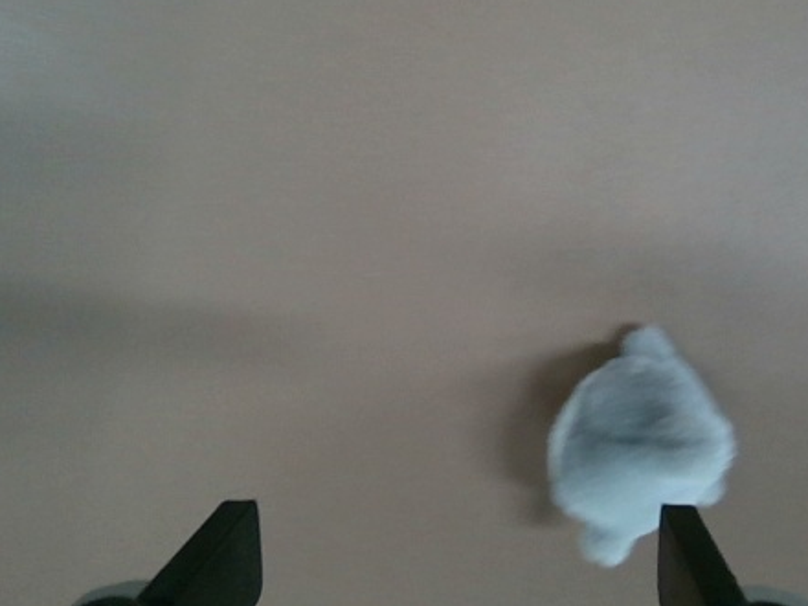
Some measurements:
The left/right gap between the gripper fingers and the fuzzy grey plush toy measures 7.3 cm to the right.
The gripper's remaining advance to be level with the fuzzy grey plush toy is 16.0 cm.
